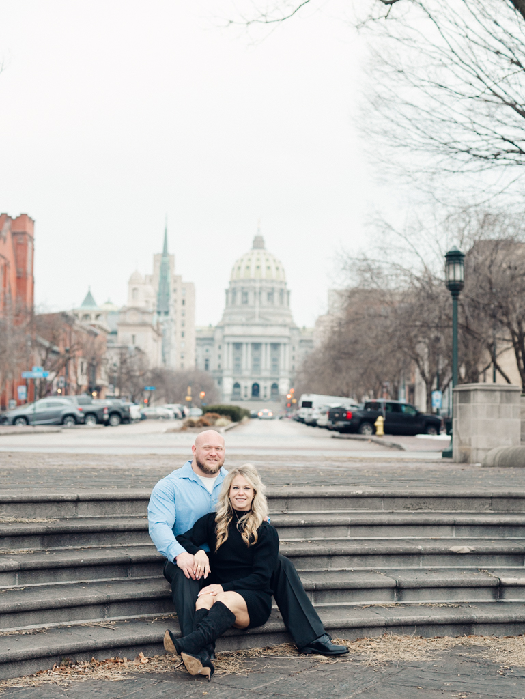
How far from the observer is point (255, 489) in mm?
6070

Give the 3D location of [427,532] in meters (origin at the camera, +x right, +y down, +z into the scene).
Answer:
(1.60, 1.78, 7.94)

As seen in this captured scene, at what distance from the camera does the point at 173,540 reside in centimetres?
604

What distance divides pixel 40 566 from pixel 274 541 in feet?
6.01

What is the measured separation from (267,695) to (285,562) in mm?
1219

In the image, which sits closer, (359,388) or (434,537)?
(434,537)

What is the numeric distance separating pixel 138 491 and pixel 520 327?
23.7m

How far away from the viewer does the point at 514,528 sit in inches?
320

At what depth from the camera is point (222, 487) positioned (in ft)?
20.0

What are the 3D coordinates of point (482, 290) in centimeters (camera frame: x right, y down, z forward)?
(769, -207, 2861)

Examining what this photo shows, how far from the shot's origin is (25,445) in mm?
23453

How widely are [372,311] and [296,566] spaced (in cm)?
3093

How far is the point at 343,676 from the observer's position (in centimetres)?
546

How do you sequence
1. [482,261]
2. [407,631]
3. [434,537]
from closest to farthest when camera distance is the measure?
1. [407,631]
2. [434,537]
3. [482,261]

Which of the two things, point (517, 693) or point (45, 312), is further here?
point (45, 312)

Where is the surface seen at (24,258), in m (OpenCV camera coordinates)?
(-21.86, -8.36, 75.06)

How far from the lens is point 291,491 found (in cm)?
833

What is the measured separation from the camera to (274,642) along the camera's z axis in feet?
20.3

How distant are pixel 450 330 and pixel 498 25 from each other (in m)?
21.3

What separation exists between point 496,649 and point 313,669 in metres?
1.50

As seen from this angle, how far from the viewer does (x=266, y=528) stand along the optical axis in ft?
19.8

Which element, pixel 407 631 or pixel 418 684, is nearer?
pixel 418 684

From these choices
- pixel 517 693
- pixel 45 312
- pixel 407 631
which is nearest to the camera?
pixel 517 693
